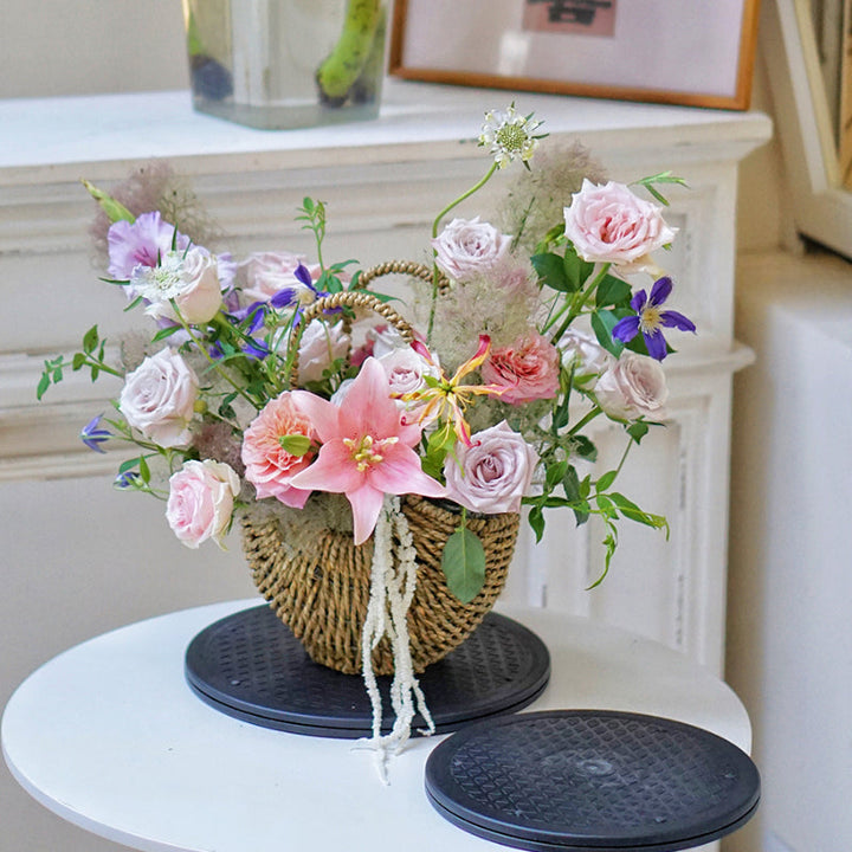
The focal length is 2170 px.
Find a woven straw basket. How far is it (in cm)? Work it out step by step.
Pixel: (342, 568)
Edge pixels: (374, 671), (378, 266)
Apparent size = sqrt((378 - 374)^2 + (671 - 266)^2) = 405 px
Physical size: about 33.6 cm
Depth = focal length * physical size / apparent size = 2170 * 33.6 / 405 = 180.0 cm
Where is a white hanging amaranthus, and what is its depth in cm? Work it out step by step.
Pixel: (395, 630)
Edge pixels: (386, 781), (391, 495)
Apparent size = sqrt((391 - 386)^2 + (781 - 495)^2) = 286 px
Physical size: about 23.3 cm
Depth = focal length * physical size / apparent size = 2170 * 23.3 / 286 = 176.8 cm
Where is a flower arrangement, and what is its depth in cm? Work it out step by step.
Pixel: (388, 389)
Edge pixels: (38, 394), (691, 328)
Apparent size = sqrt((691 - 38)^2 + (394 - 328)^2) = 656 px
Physical size: about 53.0 cm
Depth = focal length * physical size / apparent size = 2170 * 53.0 / 656 = 175.3 cm
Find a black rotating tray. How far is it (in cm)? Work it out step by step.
Pixel: (341, 701)
Edge pixels: (188, 676), (547, 679)
Apparent size = sqrt((547 - 188)^2 + (679 - 676)^2) = 359 px
Physical size: about 30.9 cm
Depth = focal length * physical size / apparent size = 2170 * 30.9 / 359 = 186.8 cm
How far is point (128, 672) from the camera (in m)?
1.937
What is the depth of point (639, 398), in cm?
177.7
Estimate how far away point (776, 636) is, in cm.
249.4
